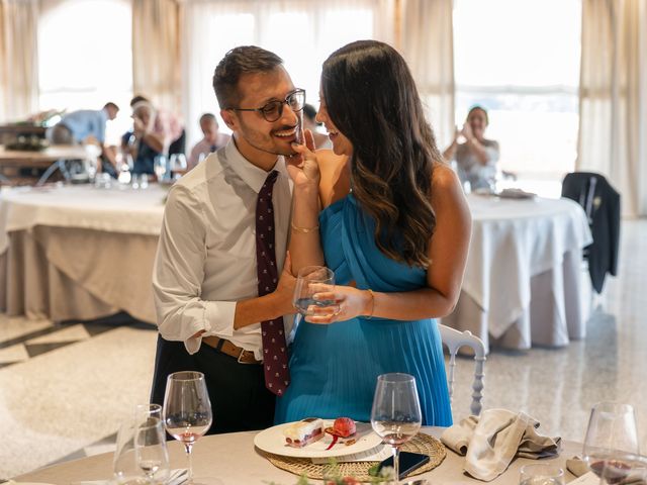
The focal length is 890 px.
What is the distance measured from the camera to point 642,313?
638cm

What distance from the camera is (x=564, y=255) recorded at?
566 cm

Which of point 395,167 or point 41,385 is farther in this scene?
point 41,385

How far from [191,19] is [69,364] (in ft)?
28.9

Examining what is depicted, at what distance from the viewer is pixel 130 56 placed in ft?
45.1

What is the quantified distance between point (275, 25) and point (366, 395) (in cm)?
1110

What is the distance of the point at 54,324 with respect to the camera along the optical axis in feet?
19.6

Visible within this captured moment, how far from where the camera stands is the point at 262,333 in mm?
2209

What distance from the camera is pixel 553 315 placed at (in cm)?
547

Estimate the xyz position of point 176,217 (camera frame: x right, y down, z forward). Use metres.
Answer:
(-0.36, -0.06, 2.18)

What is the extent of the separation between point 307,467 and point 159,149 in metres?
6.40

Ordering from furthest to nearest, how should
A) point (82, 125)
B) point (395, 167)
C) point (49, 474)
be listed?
point (82, 125)
point (395, 167)
point (49, 474)

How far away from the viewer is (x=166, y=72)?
13203 mm

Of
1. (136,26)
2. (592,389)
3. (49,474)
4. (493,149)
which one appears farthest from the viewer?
(136,26)

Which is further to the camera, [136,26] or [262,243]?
[136,26]

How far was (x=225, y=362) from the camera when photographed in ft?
7.46

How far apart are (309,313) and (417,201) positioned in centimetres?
45

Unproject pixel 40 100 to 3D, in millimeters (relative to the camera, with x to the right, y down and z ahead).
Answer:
(-4581, -2303, 14375)

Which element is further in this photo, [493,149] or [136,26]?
[136,26]

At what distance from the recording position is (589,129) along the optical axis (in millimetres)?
11438

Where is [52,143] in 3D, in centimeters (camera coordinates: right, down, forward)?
(-314, -114, 1025)

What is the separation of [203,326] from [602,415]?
1.03 meters

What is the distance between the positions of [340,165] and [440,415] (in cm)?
69
